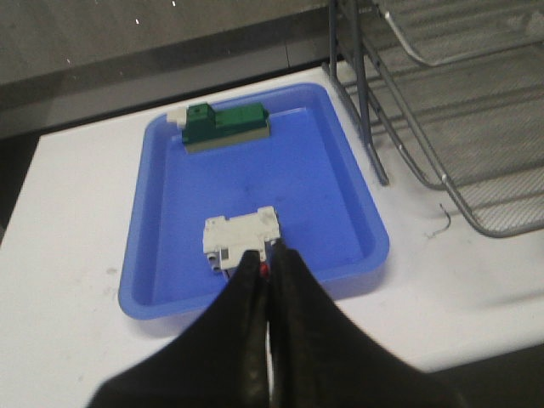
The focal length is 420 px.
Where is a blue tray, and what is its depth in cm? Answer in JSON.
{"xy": [301, 170], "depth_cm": 51.5}
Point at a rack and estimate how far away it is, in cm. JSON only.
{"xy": [463, 122], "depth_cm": 51.6}
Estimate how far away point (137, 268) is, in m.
0.420
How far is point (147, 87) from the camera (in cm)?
66.9
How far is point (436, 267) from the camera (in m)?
0.392
